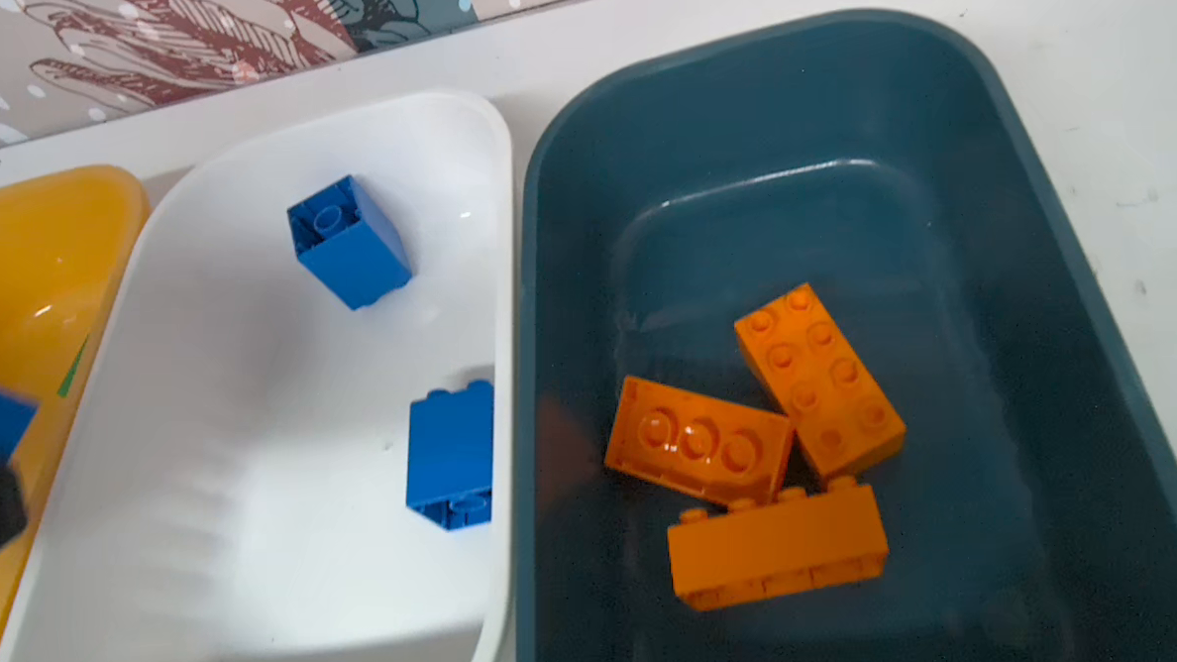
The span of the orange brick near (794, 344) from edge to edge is 3 centimetres.
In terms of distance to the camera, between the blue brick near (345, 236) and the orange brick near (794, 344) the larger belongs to the blue brick.
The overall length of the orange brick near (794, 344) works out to 6 centimetres.
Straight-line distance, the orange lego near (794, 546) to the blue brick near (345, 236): 22 centimetres.
